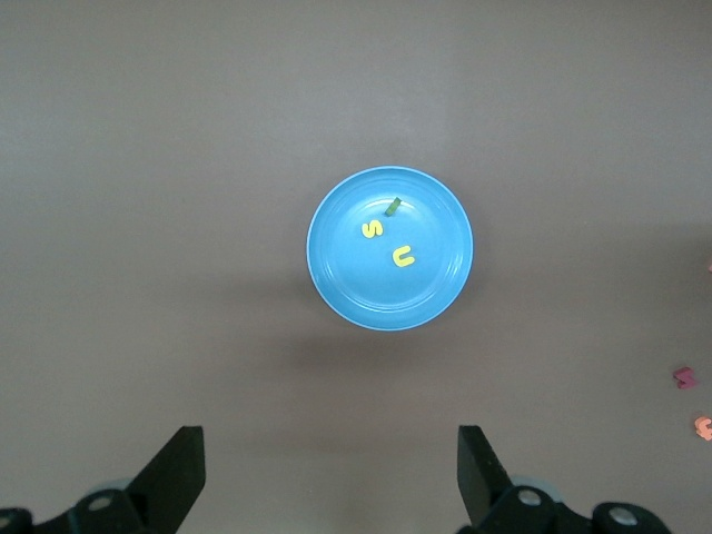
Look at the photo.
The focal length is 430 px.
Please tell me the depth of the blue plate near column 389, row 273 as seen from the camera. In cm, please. 53
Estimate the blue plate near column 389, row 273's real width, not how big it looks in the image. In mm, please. 196
